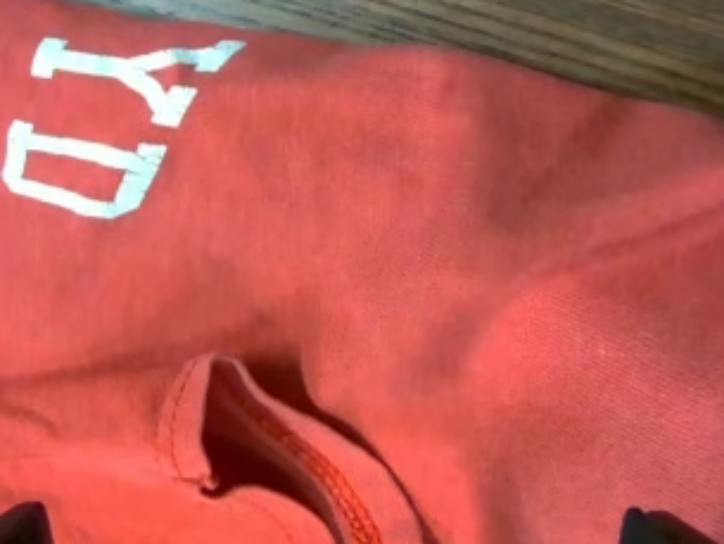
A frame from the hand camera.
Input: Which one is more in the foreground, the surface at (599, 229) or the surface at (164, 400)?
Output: the surface at (599, 229)
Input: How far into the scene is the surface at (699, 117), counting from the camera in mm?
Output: 132 mm
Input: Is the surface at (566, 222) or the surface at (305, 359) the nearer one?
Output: the surface at (566, 222)
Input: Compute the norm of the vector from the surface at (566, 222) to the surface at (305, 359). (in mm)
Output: 58 mm
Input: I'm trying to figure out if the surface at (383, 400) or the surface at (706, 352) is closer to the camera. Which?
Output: the surface at (706, 352)
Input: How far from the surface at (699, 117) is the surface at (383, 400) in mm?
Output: 76 mm
